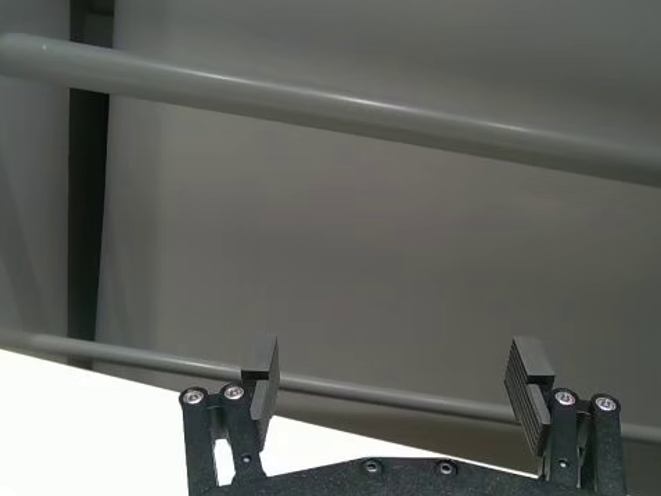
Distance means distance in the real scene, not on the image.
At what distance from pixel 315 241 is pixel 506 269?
302 mm

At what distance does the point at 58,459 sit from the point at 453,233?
636 mm

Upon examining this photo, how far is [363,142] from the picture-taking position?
81.2 centimetres

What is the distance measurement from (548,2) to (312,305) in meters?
0.556

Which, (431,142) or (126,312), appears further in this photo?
(126,312)

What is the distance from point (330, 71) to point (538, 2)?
0.301 metres

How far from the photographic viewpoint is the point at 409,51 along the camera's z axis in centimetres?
78.1

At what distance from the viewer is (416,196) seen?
0.825m

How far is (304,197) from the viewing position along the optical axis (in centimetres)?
83.9

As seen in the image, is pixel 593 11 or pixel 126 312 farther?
pixel 126 312

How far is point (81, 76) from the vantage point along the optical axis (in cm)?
61.3

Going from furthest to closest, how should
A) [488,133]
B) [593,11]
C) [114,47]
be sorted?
1. [114,47]
2. [593,11]
3. [488,133]

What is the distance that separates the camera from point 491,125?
596 millimetres

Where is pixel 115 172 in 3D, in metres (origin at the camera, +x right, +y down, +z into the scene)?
(-0.335, -0.117, 0.878)

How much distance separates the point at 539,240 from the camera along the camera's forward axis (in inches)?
32.55

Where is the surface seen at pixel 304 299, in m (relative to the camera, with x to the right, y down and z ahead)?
(-0.042, 0.084, 0.879)

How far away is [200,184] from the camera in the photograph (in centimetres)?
84.9

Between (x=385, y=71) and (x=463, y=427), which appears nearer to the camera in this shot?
(x=385, y=71)

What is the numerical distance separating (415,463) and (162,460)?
27.0 cm

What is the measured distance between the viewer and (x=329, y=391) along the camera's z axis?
71.2cm

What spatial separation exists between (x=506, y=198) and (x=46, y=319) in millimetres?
747

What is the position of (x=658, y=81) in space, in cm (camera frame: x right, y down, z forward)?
(47.0, -23.9, 76.9)

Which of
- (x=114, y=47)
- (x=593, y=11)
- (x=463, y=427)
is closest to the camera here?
(x=593, y=11)
